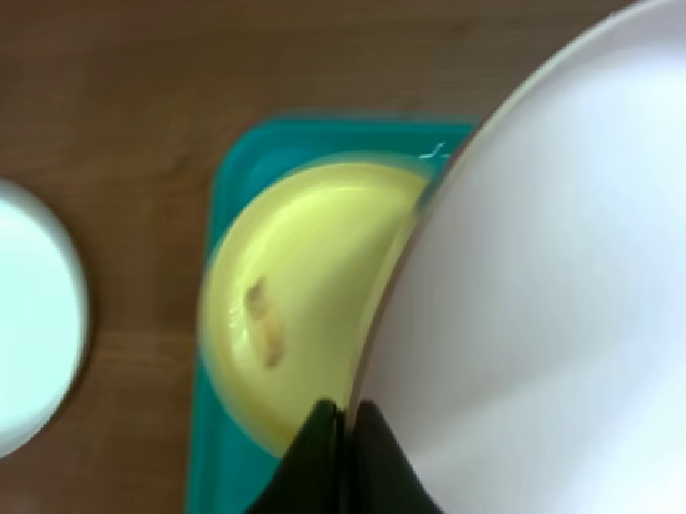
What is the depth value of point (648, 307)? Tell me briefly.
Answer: I'd say 11 cm.
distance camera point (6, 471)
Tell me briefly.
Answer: It's roughly 32 cm from the lens.
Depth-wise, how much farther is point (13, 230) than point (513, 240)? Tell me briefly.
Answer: Roughly 22 cm farther from the camera.
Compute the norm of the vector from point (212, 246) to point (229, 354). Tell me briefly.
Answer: Best guess: 7 cm.
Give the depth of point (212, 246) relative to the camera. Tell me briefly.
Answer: 30 cm or so.
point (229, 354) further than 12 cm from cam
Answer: Yes.
